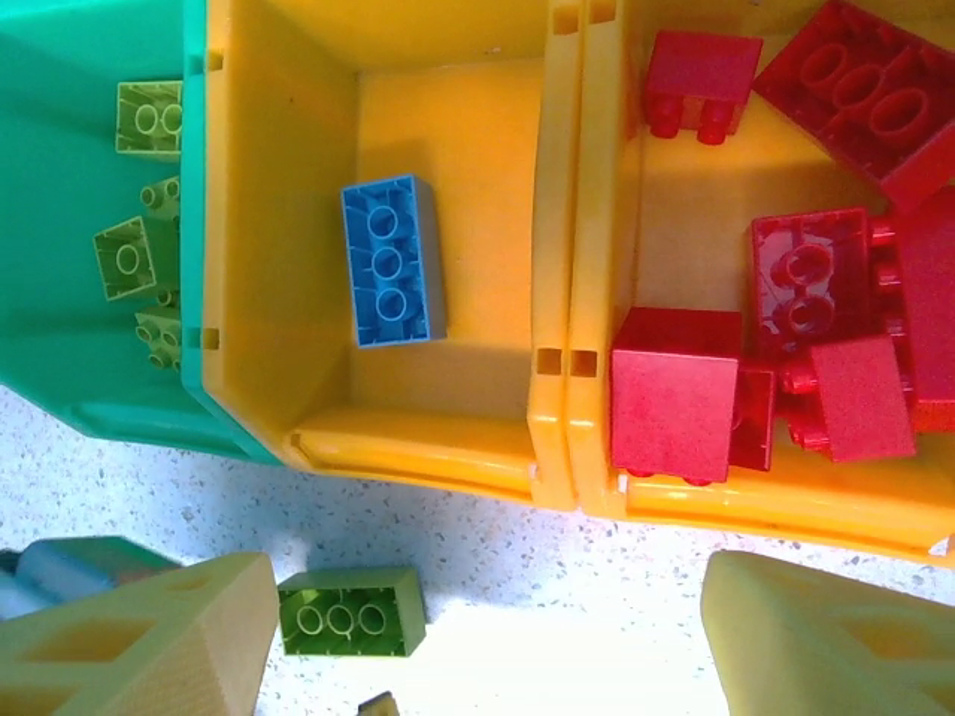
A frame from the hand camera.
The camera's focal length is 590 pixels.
If the blue lego located at <390, 212> were mistakenly moved to exactly where the red lego located at <702, 73> is, would it shift to the left or right? right
If this photo were mirrored horizontally, on which side of the gripper would the red lego located at <702, 73> appear, left or right? left
